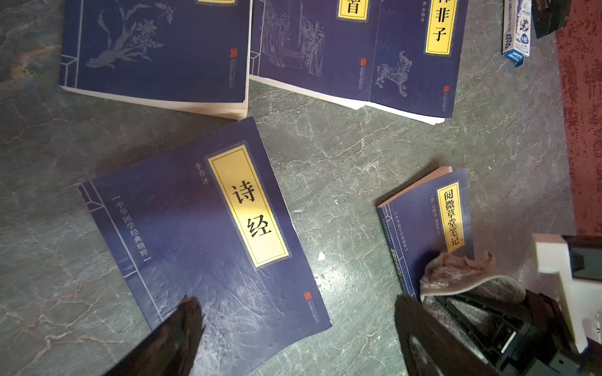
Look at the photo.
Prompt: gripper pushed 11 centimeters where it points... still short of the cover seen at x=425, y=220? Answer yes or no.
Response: yes

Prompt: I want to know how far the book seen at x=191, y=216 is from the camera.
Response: 15.5 centimeters

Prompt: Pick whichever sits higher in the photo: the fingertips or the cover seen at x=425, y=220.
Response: the cover seen at x=425, y=220

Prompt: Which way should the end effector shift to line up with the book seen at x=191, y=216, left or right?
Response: left

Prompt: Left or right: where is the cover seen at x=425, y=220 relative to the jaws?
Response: right

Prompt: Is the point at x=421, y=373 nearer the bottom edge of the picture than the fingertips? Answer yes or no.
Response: yes

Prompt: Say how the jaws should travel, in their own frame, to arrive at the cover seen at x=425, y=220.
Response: right 16.5 centimeters / down 7.3 centimeters / forward 16.6 centimeters

